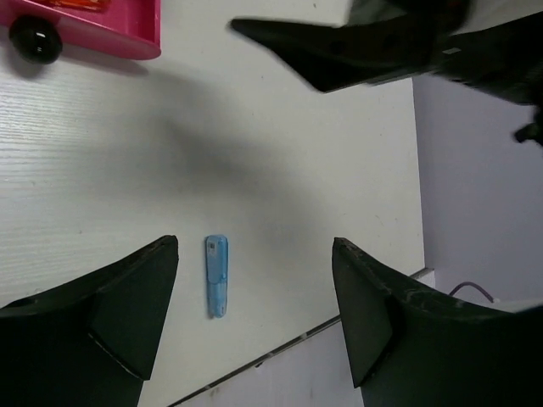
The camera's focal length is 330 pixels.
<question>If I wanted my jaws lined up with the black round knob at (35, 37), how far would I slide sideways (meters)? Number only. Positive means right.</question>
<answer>-0.15</answer>
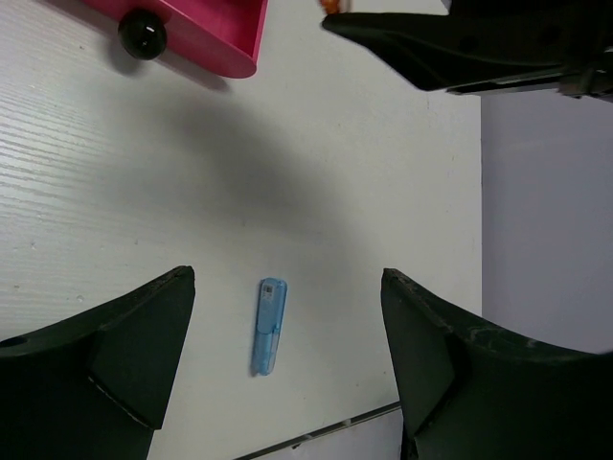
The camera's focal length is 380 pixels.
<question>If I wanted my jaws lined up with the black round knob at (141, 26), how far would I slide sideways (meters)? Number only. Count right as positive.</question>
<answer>-0.10</answer>
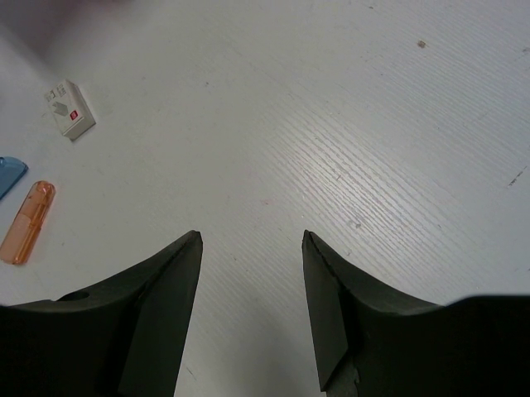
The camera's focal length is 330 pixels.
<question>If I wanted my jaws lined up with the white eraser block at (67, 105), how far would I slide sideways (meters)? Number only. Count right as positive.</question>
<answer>-0.19</answer>
